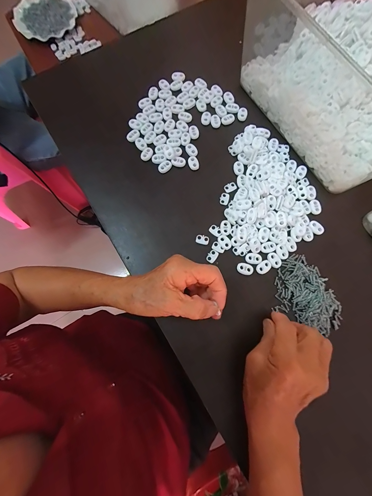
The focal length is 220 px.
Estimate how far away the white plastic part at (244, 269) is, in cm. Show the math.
Edge pixels: (236, 269), (253, 269)
Physical span ≈ 2.4 cm
Span in pixels = 253 - 236 = 17 px
Depth = focal length * physical span / span in pixels = 220 * 2.4 / 17 = 31.1 cm
